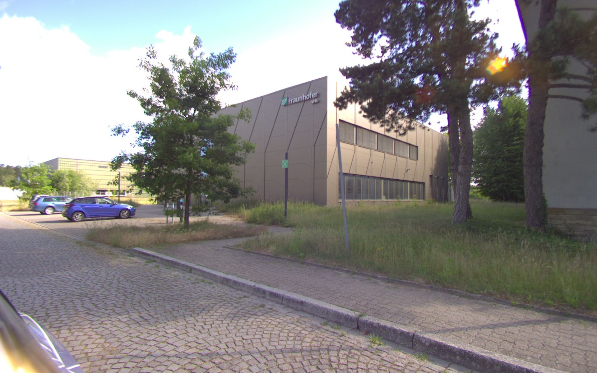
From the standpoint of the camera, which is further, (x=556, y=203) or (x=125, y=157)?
(x=556, y=203)

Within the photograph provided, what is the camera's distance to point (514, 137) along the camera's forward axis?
43067 millimetres

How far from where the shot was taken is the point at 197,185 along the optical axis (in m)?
11.2

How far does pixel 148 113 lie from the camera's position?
33.8 feet

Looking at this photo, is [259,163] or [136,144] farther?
[259,163]

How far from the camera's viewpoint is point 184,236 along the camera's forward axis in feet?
31.7

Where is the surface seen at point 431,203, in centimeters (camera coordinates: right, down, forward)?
(1572, 197, 3551)

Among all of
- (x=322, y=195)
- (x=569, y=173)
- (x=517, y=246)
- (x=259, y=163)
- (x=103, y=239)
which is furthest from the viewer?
(x=259, y=163)

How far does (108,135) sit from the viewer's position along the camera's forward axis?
10.2 metres

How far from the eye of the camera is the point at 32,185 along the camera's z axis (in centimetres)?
3295

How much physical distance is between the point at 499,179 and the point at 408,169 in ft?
56.6

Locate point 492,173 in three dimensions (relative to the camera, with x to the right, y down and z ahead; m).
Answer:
(27.42, -1.54, 42.84)

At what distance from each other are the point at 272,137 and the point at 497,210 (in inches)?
737

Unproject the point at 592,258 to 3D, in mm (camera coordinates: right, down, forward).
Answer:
(5766, 1378, 5990)

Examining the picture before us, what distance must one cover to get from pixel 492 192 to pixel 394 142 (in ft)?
74.5

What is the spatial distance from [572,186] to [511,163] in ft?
115

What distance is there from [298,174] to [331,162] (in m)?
2.95

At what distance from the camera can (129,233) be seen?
34.6ft

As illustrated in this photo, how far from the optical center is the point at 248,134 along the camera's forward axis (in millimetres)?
28547

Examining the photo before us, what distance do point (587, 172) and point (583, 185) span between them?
53cm

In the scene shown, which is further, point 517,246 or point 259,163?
point 259,163

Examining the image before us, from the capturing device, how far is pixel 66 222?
1890 centimetres

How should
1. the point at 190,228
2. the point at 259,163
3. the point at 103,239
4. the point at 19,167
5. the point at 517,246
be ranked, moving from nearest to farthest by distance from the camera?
the point at 517,246
the point at 103,239
the point at 190,228
the point at 259,163
the point at 19,167
